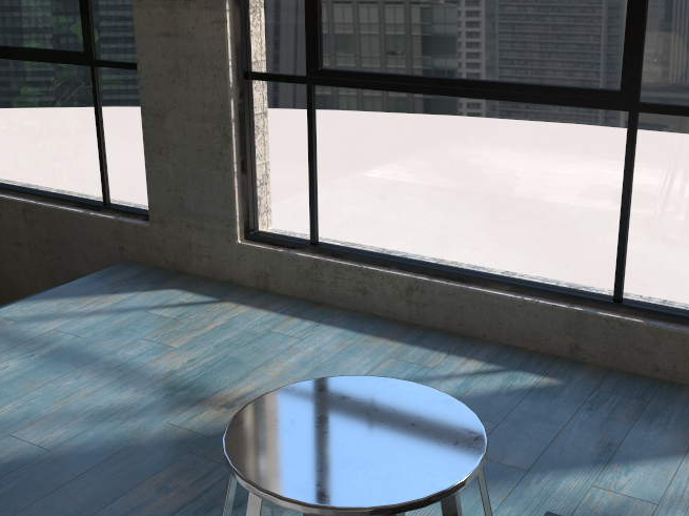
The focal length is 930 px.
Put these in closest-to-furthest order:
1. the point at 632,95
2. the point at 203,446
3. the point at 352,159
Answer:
the point at 203,446 → the point at 632,95 → the point at 352,159

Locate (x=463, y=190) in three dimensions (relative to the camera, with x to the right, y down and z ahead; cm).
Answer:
(40, -23, 311)

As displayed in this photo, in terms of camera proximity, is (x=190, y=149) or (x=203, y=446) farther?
(x=190, y=149)

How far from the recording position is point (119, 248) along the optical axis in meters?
4.00

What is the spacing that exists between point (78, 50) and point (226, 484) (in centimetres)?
280

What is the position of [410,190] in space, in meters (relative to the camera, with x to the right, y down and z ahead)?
(0.23, -0.23, 3.22)

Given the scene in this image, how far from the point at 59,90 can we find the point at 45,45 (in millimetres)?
197

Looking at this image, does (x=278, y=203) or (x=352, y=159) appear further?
(x=278, y=203)

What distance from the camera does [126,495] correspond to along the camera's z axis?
2.28 m

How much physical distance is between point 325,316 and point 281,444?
1789 millimetres

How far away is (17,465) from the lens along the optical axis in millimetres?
2420

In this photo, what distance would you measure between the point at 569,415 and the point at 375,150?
116 centimetres

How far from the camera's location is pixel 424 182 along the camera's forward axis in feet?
10.4

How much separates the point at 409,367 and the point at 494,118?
2.76 feet

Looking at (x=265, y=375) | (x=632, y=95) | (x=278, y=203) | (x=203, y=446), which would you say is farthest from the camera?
(x=278, y=203)

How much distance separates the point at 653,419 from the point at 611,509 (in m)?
0.49

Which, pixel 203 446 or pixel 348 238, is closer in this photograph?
pixel 203 446

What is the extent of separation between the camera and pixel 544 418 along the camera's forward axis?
2.62 meters

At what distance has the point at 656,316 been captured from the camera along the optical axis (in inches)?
112

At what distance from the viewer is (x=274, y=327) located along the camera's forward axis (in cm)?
326

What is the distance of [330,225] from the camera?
136 inches

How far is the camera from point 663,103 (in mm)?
2682

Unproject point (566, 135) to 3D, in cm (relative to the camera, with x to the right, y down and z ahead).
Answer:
(68, -38, 286)
